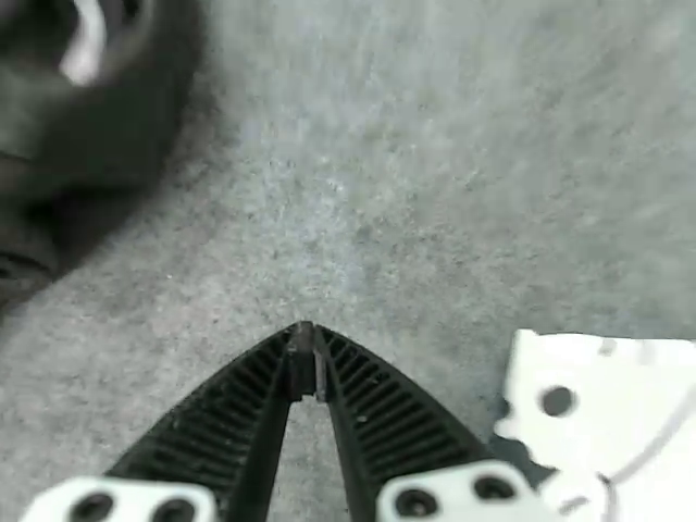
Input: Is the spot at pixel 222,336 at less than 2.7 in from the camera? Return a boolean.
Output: false
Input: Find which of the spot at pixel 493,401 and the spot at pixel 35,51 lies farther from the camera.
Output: the spot at pixel 493,401
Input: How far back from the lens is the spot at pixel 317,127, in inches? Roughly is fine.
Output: 6 in
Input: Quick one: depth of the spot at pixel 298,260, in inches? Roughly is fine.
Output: 6 in
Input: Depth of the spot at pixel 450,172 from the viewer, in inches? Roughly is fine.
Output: 6 in
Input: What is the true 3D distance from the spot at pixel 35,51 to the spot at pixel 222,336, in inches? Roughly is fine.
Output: 4 in
